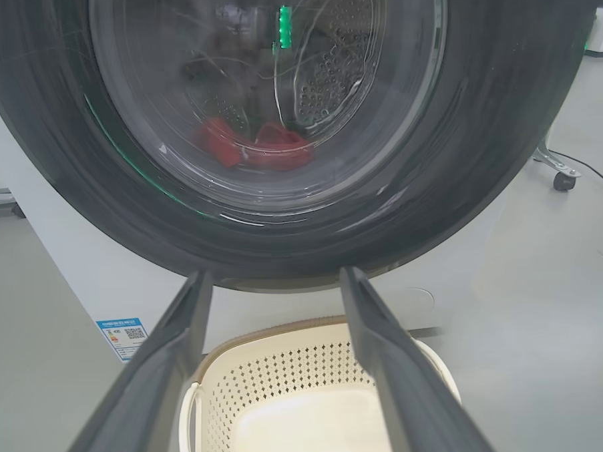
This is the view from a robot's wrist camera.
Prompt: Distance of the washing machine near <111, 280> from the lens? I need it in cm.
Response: It's about 39.7 centimetres away.

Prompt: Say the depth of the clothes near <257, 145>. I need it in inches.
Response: Roughly 15.0 inches from the viewpoint.

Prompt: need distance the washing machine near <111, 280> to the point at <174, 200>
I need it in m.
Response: Just about 0.160 metres.

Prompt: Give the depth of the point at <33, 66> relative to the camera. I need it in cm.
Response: Estimated at 23.8 centimetres.

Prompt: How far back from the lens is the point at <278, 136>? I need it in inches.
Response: About 14.9 inches.

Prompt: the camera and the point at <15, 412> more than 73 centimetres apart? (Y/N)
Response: N.

